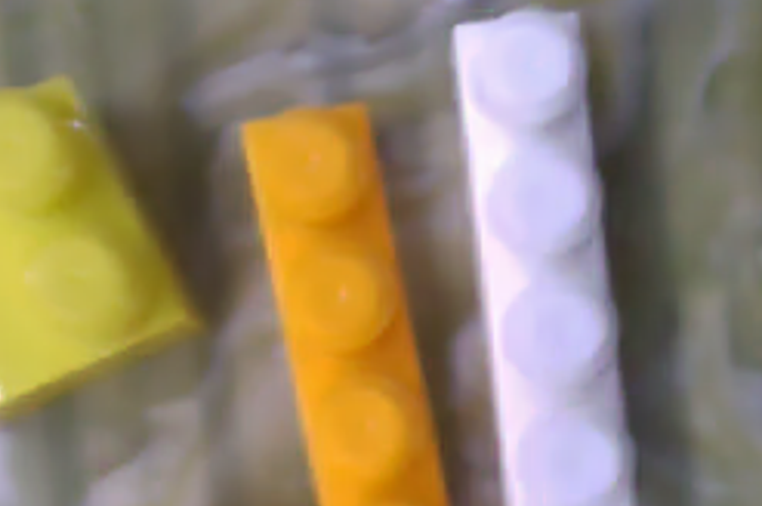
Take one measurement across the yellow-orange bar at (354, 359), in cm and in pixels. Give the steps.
True span ≈ 3.1 cm
Edges: (293, 372), (414, 347)
Span in pixels = √((414 - 293)² + (372 - 347)²) = 124 px
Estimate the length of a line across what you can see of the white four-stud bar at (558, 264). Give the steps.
True span ≈ 3.1 cm
Edges: (481, 273), (604, 259)
Span in pixels = √((604 - 481)² + (273 - 259)²) = 124 px
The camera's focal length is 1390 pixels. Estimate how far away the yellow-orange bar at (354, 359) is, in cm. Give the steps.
Depth = focal length · true span / span in pixels = 1390 · 3.1 / 124 = 34.8 cm
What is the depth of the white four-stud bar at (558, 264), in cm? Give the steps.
Depth = focal length · true span / span in pixels = 1390 · 3.1 / 124 = 34.8 cm
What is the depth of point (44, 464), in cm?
36.3
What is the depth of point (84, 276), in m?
0.31
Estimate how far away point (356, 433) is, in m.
0.33
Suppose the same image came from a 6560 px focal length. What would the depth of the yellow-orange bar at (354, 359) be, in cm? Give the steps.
Depth = focal length · true span / span in pixels = 6560 · 3.1 / 124 = 164.0 cm
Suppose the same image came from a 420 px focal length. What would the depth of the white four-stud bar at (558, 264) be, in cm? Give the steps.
Depth = focal length · true span / span in pixels = 420 · 3.1 / 124 = 10.5 cm
